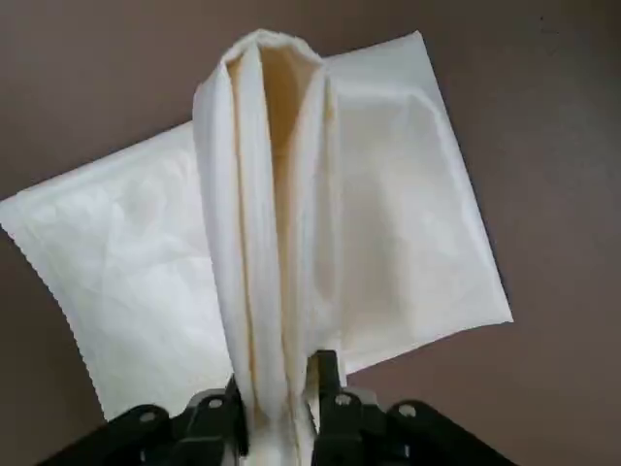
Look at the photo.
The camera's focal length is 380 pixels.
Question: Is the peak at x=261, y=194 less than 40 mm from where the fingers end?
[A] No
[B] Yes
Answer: [A] No

